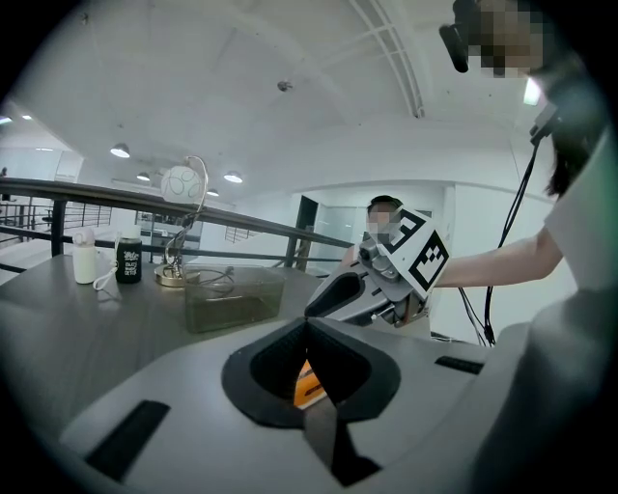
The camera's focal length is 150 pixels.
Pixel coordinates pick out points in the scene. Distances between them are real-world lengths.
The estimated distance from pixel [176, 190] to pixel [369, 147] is 297cm.
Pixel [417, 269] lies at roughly 13cm from the camera.
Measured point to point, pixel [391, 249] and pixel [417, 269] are 3cm apart.
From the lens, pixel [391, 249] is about 15cm away.
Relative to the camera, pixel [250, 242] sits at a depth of 260cm.
